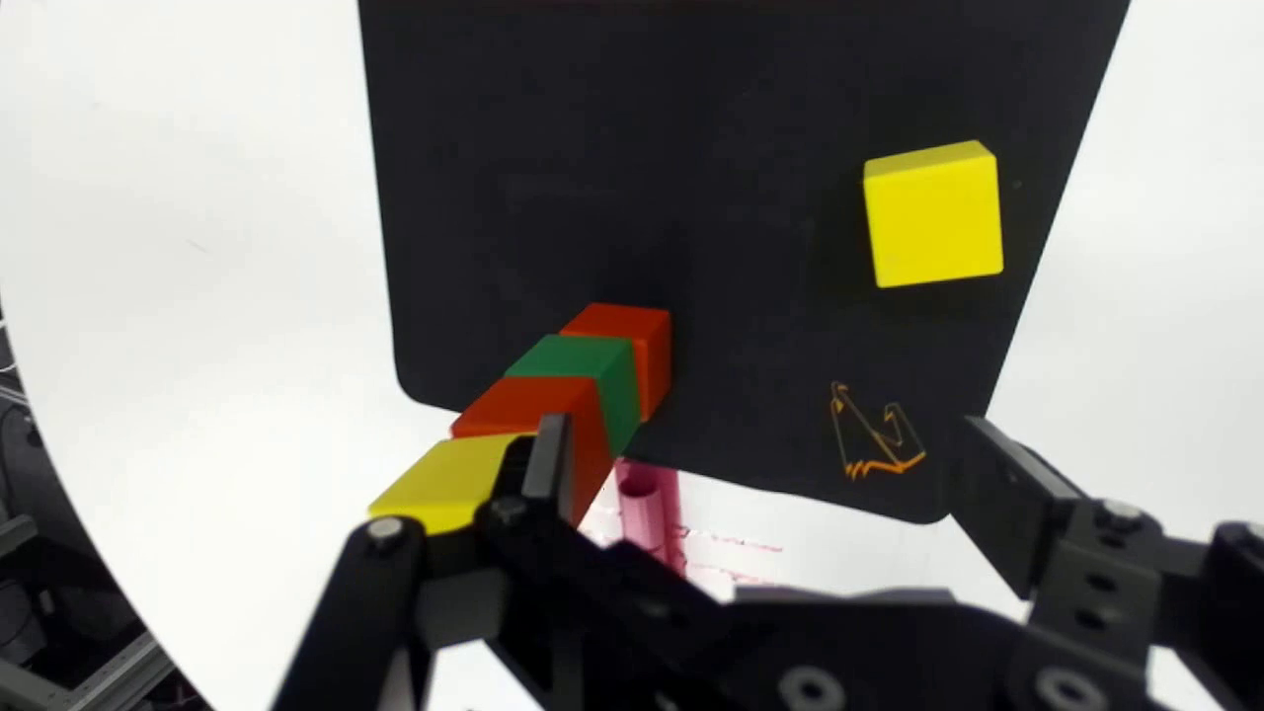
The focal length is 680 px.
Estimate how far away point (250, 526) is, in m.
0.619
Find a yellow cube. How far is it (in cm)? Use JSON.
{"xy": [932, 196], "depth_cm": 27.8}
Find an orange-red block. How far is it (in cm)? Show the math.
Location: (638, 324)
Edge pixels: (596, 303), (670, 383)
Size in pixels = sqrt((670 - 596)^2 + (383 - 303)^2) = 109 px
True size ≈ 6.3 cm
Depth = focal length * true size / size in pixels = 680 * 6.3 / 109 = 39.3 cm
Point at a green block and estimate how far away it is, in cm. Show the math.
Location: (568, 356)
Edge pixels: (543, 338), (639, 412)
Size in pixels = sqrt((639 - 543)^2 + (412 - 338)^2) = 121 px
True size ≈ 6.3 cm
Depth = focal length * true size / size in pixels = 680 * 6.3 / 121 = 35.4 cm
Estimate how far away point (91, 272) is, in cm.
54.4
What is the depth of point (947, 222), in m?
0.281
